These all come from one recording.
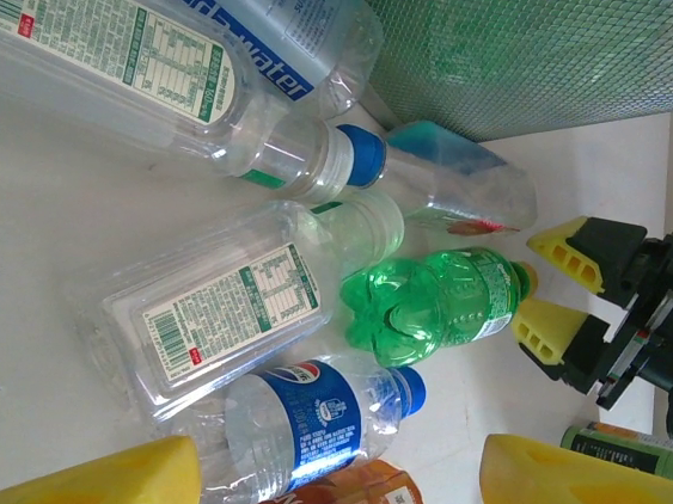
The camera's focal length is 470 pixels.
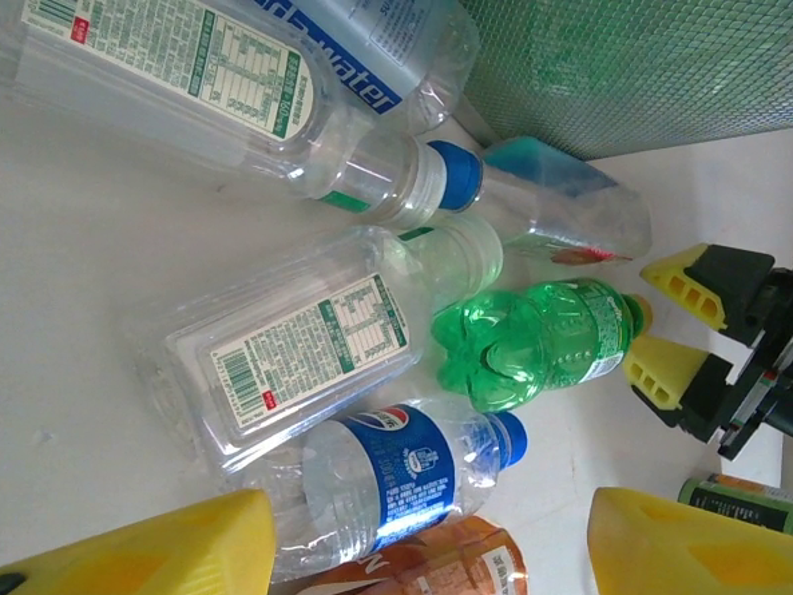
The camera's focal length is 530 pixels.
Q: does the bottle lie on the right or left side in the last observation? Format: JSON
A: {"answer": "right"}
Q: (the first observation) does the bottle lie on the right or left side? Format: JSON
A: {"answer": "right"}
